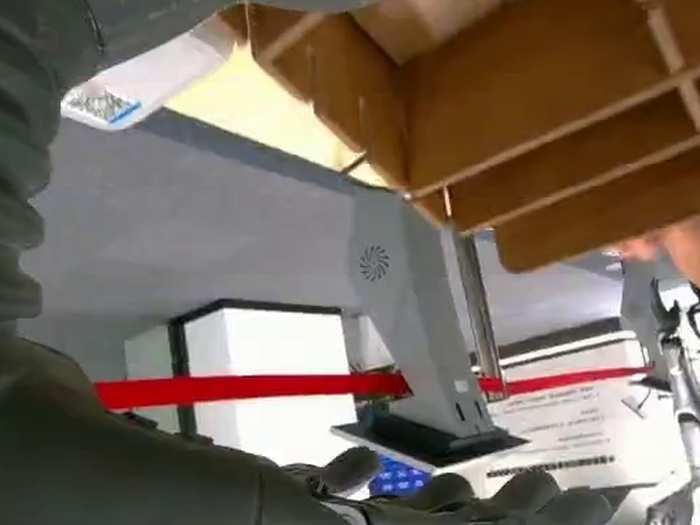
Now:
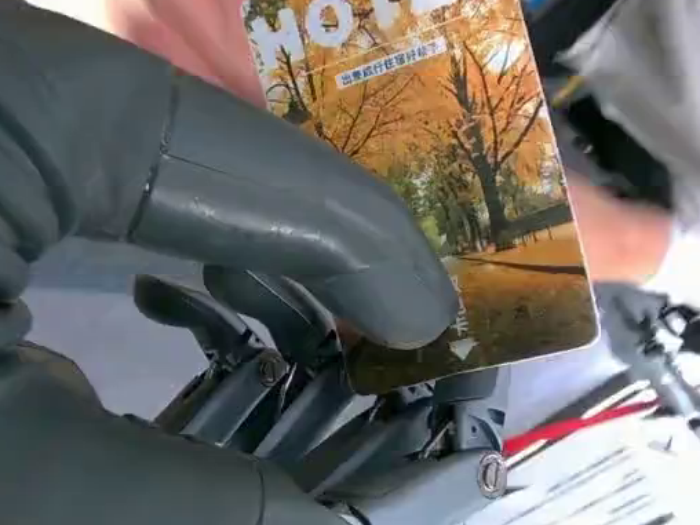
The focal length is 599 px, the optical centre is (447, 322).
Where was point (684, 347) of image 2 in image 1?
out of view
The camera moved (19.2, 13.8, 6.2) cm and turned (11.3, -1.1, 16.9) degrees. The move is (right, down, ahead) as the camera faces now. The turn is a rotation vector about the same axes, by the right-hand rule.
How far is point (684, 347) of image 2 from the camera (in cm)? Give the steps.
Match in image 1: out of view, so can't triangulate
Estimated depth ≈ 190.2 cm
